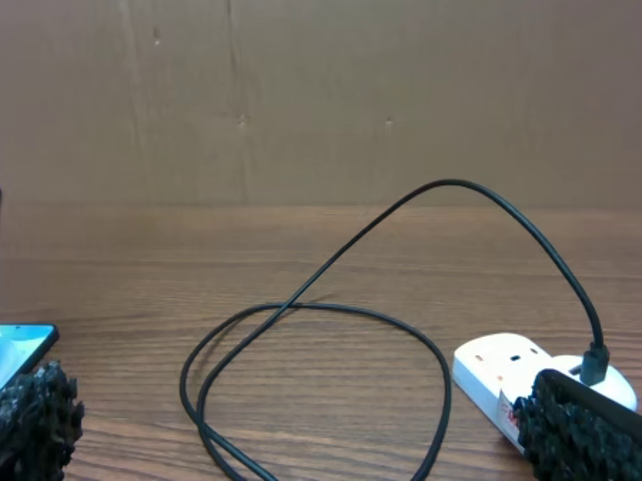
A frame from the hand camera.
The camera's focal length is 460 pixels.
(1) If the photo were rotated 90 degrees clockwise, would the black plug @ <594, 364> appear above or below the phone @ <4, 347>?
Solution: Below
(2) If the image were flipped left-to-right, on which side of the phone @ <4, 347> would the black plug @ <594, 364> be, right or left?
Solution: Left
